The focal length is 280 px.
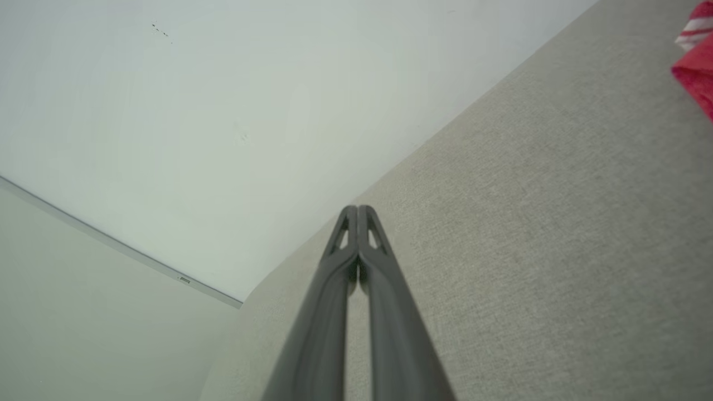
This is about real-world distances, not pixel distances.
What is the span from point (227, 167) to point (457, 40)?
615 millimetres

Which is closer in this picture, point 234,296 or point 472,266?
point 472,266

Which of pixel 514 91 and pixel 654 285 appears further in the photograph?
pixel 514 91

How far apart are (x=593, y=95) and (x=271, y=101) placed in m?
0.565

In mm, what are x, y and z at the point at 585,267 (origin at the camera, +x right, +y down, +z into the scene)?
(141, 41, 164)

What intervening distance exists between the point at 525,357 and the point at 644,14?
323 mm

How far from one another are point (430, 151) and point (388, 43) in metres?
0.260

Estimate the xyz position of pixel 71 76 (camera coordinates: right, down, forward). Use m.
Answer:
(-0.711, -0.310, 0.635)

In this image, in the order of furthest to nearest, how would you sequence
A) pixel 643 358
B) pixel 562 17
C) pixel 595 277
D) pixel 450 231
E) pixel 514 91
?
1. pixel 562 17
2. pixel 514 91
3. pixel 450 231
4. pixel 595 277
5. pixel 643 358

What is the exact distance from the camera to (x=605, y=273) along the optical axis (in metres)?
0.155

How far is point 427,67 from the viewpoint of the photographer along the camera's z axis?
0.534 metres

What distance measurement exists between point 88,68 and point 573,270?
38.32 inches

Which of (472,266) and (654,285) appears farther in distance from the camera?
(472,266)

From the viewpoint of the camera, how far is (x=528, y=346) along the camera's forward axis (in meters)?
0.166

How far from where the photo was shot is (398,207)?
0.373 m

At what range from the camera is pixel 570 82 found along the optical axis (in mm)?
260

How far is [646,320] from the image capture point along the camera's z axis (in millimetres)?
131

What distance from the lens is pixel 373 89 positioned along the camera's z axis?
0.570 meters

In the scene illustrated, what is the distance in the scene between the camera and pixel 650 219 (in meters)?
0.151

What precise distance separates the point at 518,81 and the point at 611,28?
9.6 cm

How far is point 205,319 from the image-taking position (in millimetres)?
1053

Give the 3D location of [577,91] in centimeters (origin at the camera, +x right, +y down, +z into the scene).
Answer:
(20.5, -10.1, 24.5)

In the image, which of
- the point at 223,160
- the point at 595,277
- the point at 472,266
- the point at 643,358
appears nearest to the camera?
the point at 643,358
